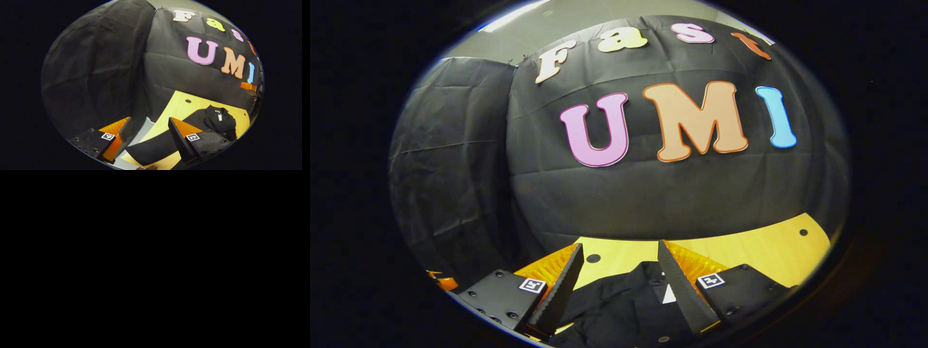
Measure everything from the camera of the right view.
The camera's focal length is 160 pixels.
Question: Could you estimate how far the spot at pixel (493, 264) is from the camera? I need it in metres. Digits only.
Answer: 0.58

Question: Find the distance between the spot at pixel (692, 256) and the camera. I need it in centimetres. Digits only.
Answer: 11

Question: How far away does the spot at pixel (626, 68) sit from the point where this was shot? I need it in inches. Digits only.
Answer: 18

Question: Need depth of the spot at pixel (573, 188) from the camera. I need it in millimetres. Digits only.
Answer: 663

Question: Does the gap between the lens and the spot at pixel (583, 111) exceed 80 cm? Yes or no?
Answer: no

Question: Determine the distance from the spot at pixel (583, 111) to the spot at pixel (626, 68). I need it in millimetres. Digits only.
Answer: 270

